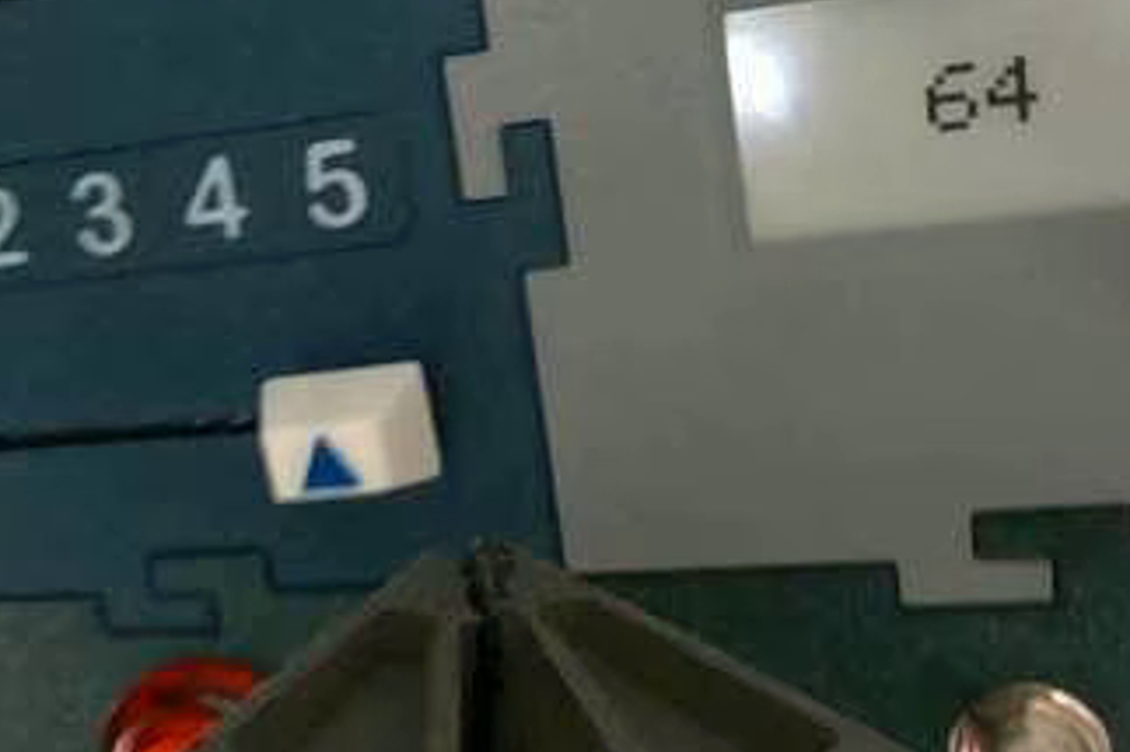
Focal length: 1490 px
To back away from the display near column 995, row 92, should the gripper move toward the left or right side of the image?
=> Left
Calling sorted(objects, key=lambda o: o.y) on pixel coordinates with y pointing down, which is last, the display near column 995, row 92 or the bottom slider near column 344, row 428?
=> The bottom slider
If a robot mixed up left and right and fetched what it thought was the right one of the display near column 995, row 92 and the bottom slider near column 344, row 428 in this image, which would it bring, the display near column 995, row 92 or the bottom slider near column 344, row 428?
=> The bottom slider
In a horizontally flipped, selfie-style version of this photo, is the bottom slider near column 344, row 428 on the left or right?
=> Right
